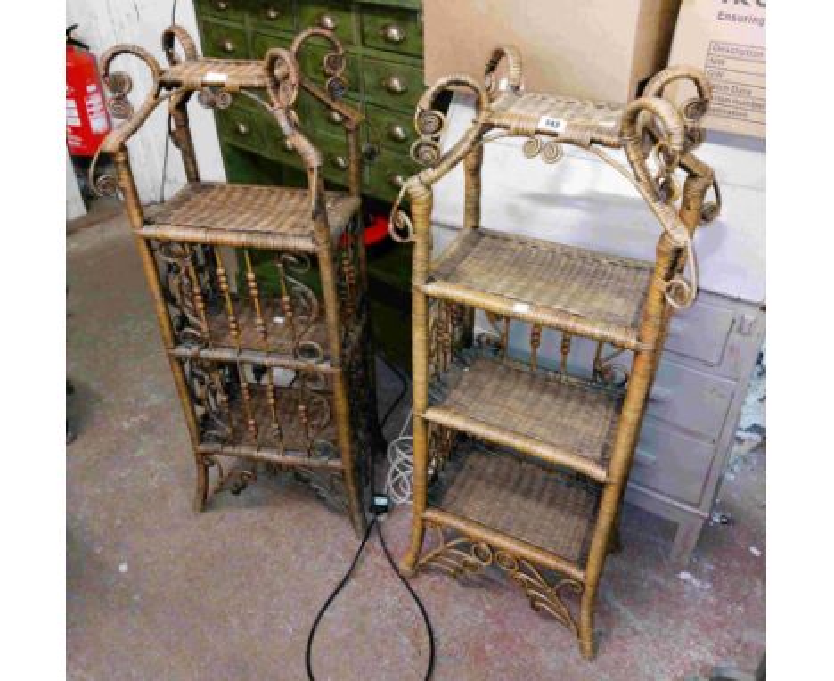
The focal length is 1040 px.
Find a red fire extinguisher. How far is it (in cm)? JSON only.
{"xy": [84, 100], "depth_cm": 353.8}
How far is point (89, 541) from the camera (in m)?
2.279
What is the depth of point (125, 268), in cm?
333.7
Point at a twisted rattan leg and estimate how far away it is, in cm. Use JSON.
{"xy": [419, 368], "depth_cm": 186.7}
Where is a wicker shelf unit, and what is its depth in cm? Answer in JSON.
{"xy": [530, 410], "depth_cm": 191.9}
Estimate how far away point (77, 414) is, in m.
2.643
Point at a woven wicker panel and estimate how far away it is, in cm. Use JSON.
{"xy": [549, 275], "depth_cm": 181.8}
